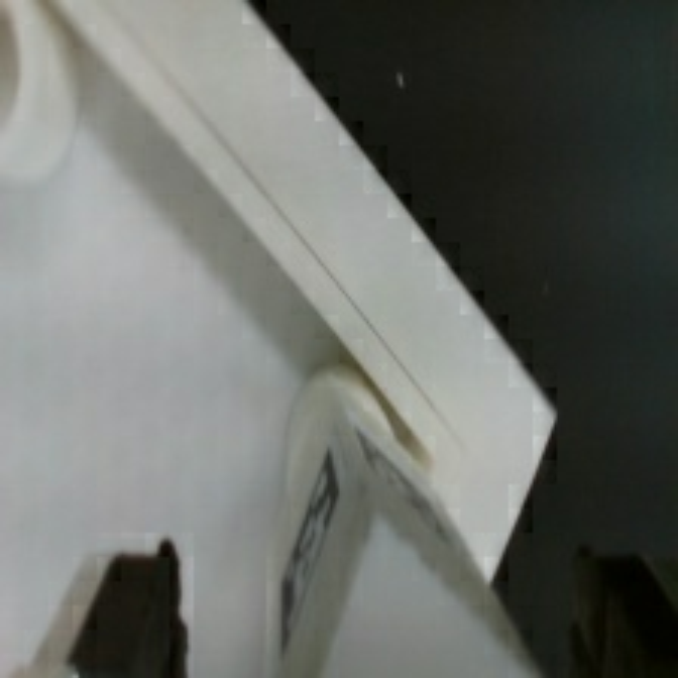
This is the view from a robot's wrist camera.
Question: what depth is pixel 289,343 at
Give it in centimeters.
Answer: The depth is 15.7 cm.

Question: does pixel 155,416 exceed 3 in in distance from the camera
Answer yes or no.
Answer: Yes

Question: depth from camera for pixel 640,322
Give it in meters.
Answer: Approximately 0.174 m.

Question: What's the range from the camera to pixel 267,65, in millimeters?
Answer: I'd estimate 125 mm.

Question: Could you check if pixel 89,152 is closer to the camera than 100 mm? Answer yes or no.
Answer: No

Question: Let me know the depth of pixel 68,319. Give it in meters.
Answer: 0.148 m from the camera.

